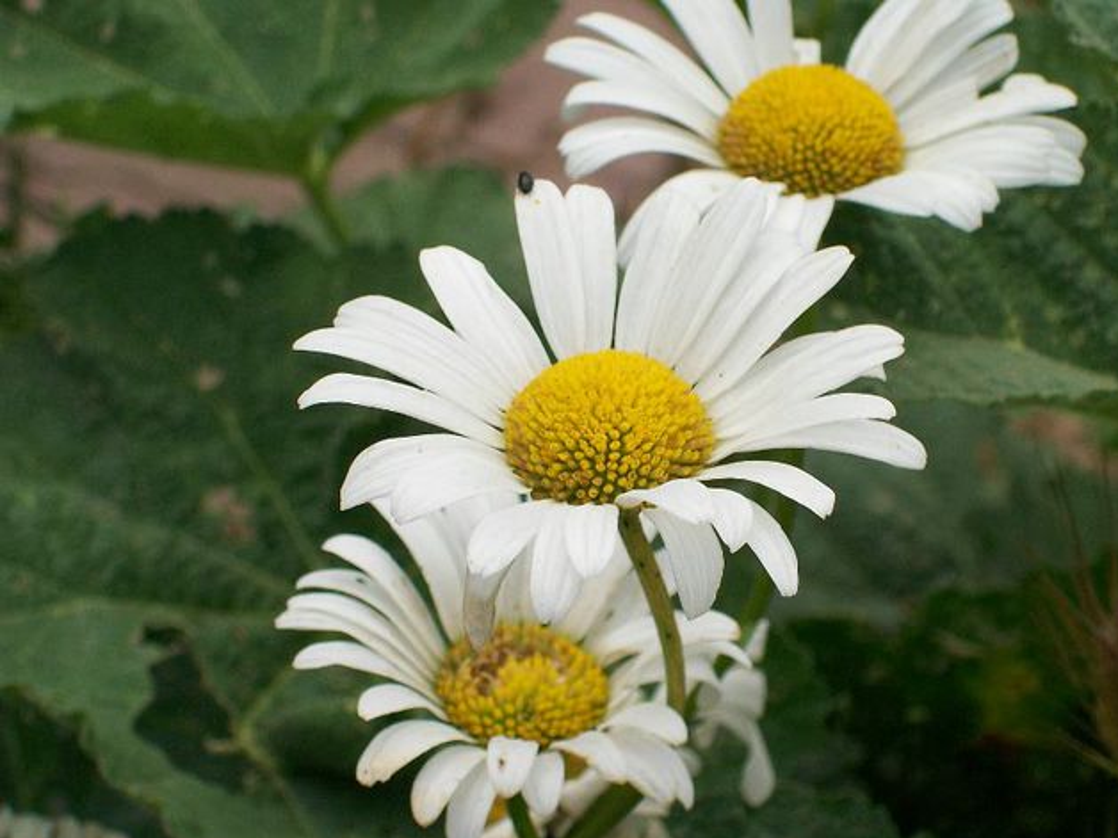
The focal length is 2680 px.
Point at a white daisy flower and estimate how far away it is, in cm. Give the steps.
Location: (616, 390)
Edges: (301, 401), (899, 353)
Apparent span = sqrt((899 - 301)**2 + (401 - 353)**2) = 600 px
Physical span ~ 6.0 cm
Distance = focal length * physical span / apparent span = 2680 * 6.0 / 600 = 26.8 cm
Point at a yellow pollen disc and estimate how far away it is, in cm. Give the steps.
Location: (606, 427)
Edges: (506, 440), (707, 417)
Apparent span = sqrt((707 - 506)**2 + (440 - 417)**2) = 202 px
Physical span ~ 2.0 cm
Distance = focal length * physical span / apparent span = 2680 * 2.0 / 202 = 26.5 cm
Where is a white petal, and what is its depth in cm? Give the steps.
Location: (412, 353)
Edges: (335, 319), (508, 394)
Apparent span = sqrt((508 - 335)**2 + (394 - 319)**2) = 189 px
Physical span ~ 1.9 cm
Distance = focal length * physical span / apparent span = 2680 * 1.9 / 189 = 26.9 cm
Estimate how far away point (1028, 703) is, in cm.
38.1
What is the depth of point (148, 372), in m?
0.389
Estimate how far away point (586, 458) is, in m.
0.262
